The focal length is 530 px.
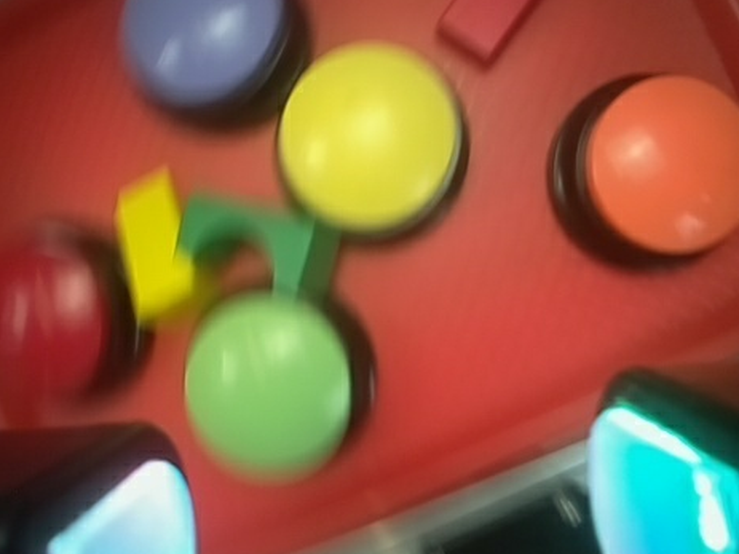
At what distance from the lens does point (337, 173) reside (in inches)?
8.40

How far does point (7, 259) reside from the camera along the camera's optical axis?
0.776ft

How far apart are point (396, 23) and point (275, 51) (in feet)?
0.209

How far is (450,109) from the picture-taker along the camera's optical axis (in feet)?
0.708

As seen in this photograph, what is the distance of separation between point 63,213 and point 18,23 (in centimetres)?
10.5

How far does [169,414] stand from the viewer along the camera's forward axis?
0.851 feet

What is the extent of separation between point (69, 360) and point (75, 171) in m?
0.096

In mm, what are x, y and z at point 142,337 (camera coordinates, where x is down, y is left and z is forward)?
(29, 109, 256)

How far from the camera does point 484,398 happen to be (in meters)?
0.243

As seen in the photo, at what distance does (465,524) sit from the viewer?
23.5 centimetres

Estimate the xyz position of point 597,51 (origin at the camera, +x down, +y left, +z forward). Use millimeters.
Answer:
(-106, -107, 237)

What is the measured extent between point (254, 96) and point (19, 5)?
149 millimetres

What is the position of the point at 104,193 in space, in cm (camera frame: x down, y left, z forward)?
(-4.1, 13.3, 26.3)

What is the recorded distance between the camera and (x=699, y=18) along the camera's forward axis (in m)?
0.232

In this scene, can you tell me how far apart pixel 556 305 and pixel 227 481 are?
0.178 m

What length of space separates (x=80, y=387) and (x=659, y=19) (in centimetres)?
32.1

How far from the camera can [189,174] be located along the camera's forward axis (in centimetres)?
25.8

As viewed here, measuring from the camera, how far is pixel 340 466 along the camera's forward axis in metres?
0.251
